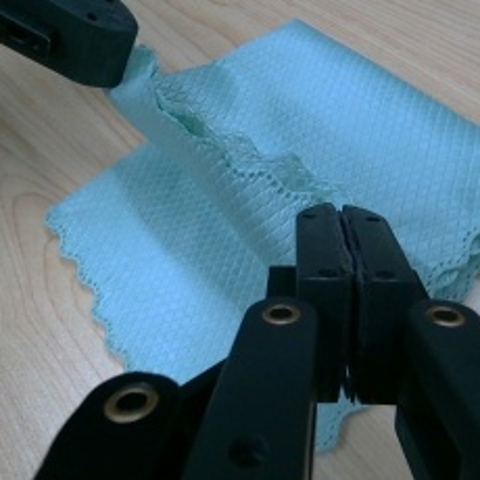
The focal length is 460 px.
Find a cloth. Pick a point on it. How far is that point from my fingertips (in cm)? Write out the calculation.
Where the fingertips would meet: pixel (335, 255), depth ≈ 11.2 cm
Cloth: pixel (380, 126), depth ≈ 14.1 cm
Ahead = object depth − fingertip depth = 14.1 − 11.2 = 2.9 cm
Right of the fingertips ≈ 1.6 cm
Down from the fingertips ≈ -3.9 cm
Total distance = √(ahead² + right² + down²) = √(2.9² + 1.6² + (-3.9)²) = 5.1 cm
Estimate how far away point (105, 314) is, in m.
0.146
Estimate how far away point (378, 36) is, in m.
0.198
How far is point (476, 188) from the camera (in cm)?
11.3
